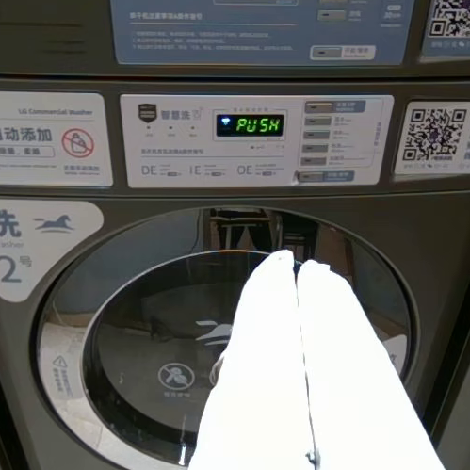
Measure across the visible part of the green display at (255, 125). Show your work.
Physical span ≈ 7.0 cm
Opposite edges: (217, 125), (283, 125)
Span in the image = 283 − 217 = 66 px
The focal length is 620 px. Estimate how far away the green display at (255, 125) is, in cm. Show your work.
Distance from the camera = focal length × physical span ÷ span in the image = 620 × 7.0 ÷ 66 = 65.8 cm
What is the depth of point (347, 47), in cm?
59.9
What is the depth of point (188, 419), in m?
0.956
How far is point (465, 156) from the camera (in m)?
0.699
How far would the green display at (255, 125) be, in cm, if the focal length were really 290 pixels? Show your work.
Distance from the camera = focal length × physical span ÷ span in the image = 290 × 7.0 ÷ 66 = 30.8 cm
